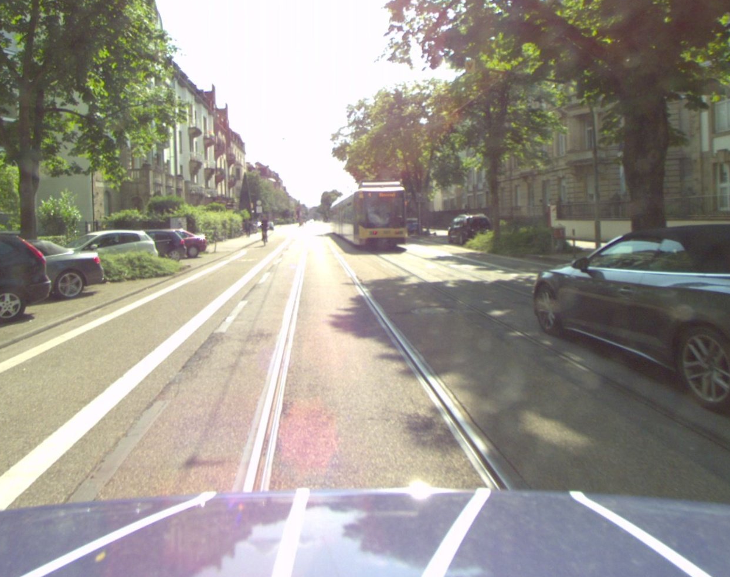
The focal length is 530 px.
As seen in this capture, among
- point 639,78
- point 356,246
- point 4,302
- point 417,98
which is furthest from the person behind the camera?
point 417,98

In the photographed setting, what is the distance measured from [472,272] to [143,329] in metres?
10.0

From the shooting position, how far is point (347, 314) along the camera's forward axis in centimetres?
953

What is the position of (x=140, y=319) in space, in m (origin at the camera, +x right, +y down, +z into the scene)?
(-4.22, 0.57, 9.59)

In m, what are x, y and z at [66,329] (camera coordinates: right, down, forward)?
(-5.20, 0.71, 8.80)

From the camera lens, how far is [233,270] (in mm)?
18497

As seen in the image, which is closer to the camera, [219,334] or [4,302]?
[219,334]

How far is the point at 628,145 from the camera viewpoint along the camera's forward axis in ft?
48.6

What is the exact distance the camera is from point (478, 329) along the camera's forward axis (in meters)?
8.18

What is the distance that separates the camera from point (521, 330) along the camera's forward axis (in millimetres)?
8232

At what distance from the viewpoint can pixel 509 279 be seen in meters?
14.1

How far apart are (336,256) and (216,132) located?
172ft

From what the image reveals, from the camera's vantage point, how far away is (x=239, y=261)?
22.5m

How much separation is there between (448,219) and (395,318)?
45129 mm

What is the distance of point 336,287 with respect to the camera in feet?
42.6

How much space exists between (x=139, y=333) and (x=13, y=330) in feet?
7.96

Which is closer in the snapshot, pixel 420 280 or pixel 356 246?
pixel 420 280

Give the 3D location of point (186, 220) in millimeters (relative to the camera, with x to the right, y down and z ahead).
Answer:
(-10607, -3980, 29964)

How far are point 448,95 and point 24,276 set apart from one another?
21.6 metres

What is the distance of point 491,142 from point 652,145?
10804mm

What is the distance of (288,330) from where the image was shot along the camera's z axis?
8.33m

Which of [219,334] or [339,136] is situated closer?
[219,334]

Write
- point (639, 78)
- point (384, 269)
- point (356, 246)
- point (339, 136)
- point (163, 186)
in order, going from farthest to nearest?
1. point (339, 136)
2. point (163, 186)
3. point (356, 246)
4. point (384, 269)
5. point (639, 78)
